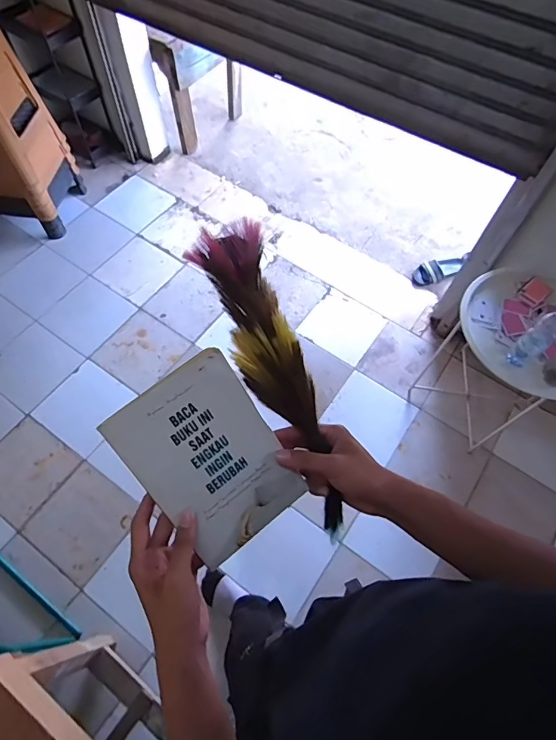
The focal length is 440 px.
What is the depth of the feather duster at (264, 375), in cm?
49.4
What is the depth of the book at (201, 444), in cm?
45.9
